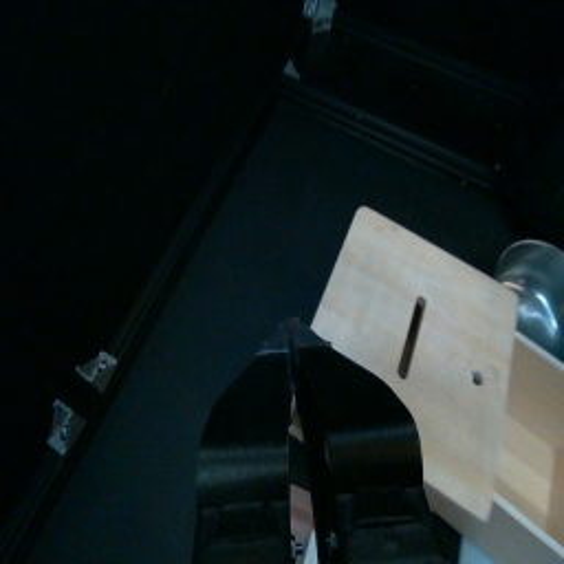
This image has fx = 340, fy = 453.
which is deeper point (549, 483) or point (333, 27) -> point (333, 27)
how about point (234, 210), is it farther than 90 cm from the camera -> no
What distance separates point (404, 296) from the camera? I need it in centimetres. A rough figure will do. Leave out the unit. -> 29
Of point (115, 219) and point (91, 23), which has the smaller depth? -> point (91, 23)
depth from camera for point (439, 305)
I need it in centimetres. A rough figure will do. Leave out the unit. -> 29
